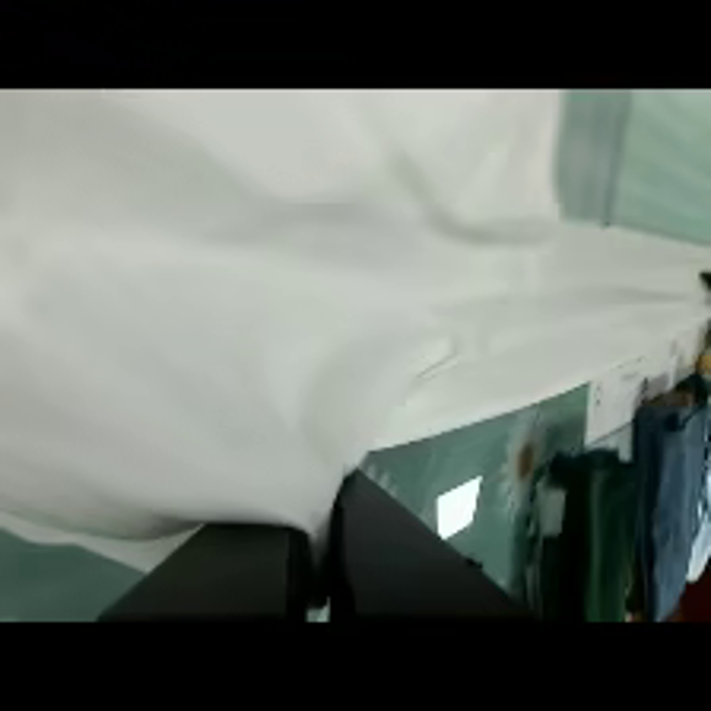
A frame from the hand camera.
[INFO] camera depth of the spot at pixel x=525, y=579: 0.816 m
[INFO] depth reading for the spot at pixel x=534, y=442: 0.817 m
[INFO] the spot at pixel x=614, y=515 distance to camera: 0.915 m
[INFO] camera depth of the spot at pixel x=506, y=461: 0.766 m
